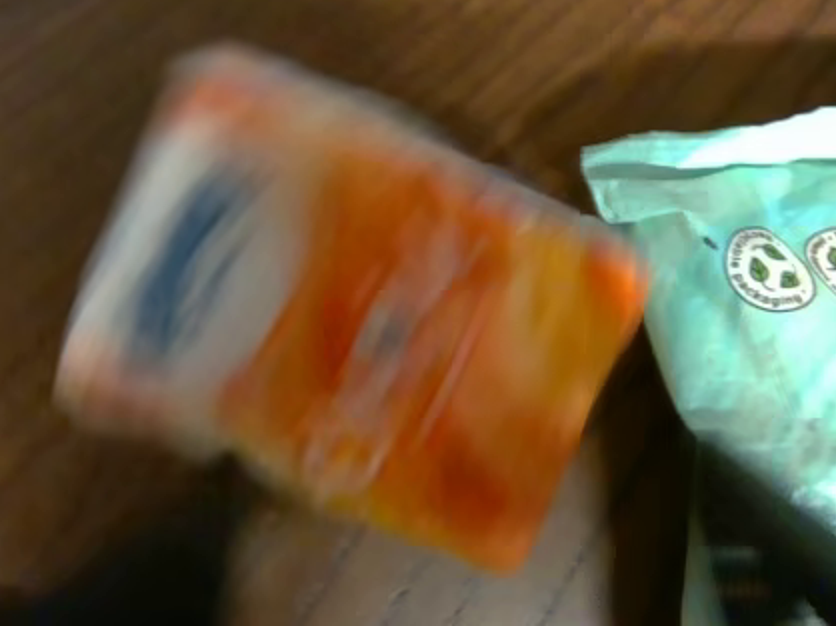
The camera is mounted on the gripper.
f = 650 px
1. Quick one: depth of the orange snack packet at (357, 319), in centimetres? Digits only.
9.0
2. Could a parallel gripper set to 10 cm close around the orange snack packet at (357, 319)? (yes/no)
yes
